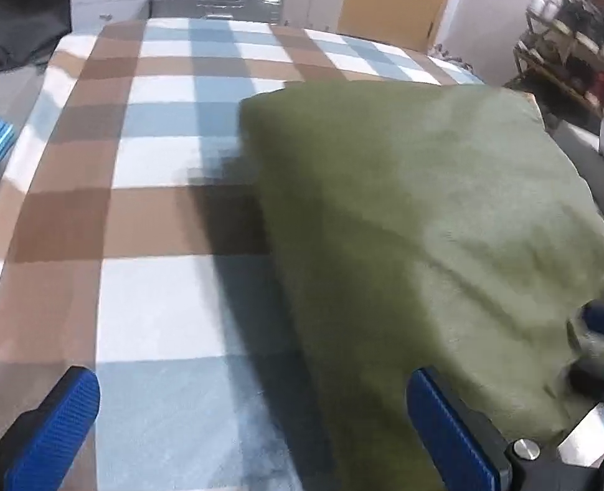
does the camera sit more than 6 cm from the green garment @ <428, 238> yes
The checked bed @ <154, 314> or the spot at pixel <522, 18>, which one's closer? I'd say the checked bed @ <154, 314>.
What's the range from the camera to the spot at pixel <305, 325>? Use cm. 15.9 cm or so.
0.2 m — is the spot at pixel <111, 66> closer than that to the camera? no
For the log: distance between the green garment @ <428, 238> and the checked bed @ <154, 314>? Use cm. About 13.0 cm, straight-line.
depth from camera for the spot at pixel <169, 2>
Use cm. I'd say 106.6 cm.
